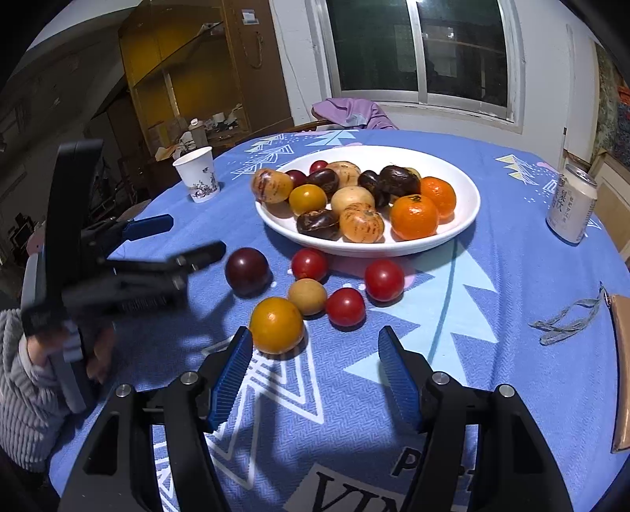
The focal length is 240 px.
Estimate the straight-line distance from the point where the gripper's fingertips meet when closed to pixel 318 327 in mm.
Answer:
43

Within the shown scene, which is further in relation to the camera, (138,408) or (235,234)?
(235,234)

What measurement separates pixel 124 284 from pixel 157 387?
95 millimetres

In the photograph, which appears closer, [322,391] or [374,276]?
[322,391]

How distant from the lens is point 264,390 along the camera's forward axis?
0.142m

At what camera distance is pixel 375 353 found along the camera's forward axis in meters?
0.150

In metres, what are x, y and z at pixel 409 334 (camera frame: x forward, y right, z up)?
(0.156, 0.064, -0.045)

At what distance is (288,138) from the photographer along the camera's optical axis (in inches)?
22.51

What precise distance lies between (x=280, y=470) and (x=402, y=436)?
0.235 ft

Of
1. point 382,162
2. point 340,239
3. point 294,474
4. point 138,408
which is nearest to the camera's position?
point 138,408

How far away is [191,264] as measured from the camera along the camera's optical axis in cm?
14.9

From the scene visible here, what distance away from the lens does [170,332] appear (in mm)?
185

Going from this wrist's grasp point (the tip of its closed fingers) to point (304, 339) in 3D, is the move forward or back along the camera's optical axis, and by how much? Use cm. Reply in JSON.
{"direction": "forward", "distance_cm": 3.7}

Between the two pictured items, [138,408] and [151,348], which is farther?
[151,348]

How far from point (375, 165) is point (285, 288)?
0.242 meters

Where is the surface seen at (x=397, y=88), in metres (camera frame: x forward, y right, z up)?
(1.069, 0.474, 1.051)

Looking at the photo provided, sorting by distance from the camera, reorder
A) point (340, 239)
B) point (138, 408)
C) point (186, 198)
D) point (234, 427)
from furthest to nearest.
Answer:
point (186, 198) → point (340, 239) → point (234, 427) → point (138, 408)

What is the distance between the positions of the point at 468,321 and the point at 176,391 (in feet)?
0.595

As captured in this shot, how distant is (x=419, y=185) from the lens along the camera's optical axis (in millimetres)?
196

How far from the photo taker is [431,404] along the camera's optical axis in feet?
0.214

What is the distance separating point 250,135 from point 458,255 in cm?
118.3

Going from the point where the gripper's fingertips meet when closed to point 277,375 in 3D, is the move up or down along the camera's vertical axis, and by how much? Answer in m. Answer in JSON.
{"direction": "down", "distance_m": 0.034}

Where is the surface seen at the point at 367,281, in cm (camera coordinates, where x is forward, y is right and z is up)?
(17.2, 3.7, -0.9)

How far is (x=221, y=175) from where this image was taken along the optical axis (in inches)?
18.21

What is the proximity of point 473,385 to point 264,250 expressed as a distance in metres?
0.221

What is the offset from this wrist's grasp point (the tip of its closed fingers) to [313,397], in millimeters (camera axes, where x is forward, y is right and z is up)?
(6, -3, -43)

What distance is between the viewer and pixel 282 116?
125.1cm
